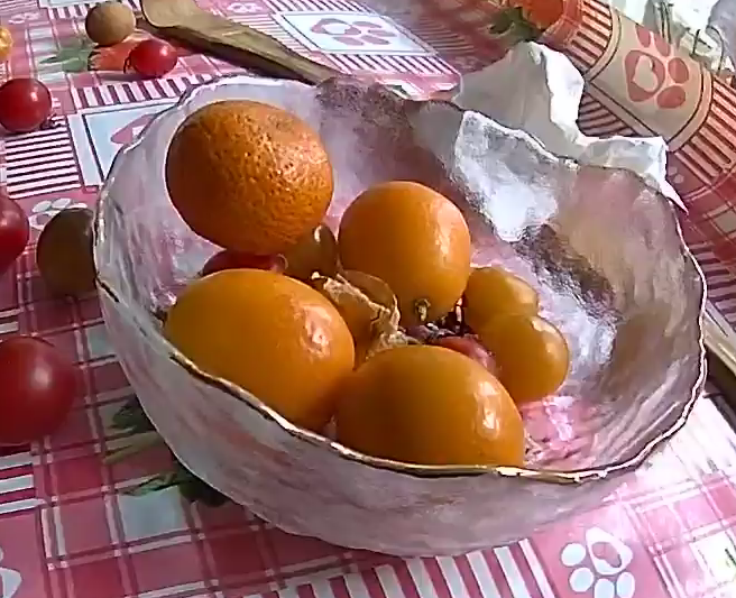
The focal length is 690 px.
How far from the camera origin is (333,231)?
184mm

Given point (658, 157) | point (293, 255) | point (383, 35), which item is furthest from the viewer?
point (383, 35)

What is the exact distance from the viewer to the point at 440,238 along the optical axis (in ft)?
0.536

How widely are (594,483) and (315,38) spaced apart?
0.326 metres

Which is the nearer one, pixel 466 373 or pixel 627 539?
pixel 466 373

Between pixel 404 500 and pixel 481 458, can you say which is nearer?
pixel 404 500

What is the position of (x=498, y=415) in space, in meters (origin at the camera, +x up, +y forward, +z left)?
(-0.019, 0.118, -0.023)

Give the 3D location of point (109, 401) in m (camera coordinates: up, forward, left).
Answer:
(-0.022, 0.144, 0.057)

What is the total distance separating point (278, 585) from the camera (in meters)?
0.118

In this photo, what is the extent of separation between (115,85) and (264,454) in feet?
0.790

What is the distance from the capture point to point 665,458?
0.552 ft

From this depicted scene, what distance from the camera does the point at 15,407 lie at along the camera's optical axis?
12.2 cm

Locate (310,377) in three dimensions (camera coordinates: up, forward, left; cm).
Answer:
(-1.4, 12.2, 1.0)

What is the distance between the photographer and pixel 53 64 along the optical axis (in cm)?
30.1

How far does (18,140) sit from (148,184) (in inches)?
5.10

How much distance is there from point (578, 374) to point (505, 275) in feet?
0.099

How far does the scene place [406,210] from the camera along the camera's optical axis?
164mm

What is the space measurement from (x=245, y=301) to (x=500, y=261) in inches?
3.49

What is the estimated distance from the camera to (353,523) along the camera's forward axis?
102mm

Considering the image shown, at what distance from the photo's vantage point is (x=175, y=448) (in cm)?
11.3

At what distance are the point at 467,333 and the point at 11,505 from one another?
11.1 centimetres

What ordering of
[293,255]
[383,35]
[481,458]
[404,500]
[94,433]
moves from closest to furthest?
[404,500] < [481,458] < [94,433] < [293,255] < [383,35]

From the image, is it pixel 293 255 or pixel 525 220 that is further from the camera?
pixel 525 220
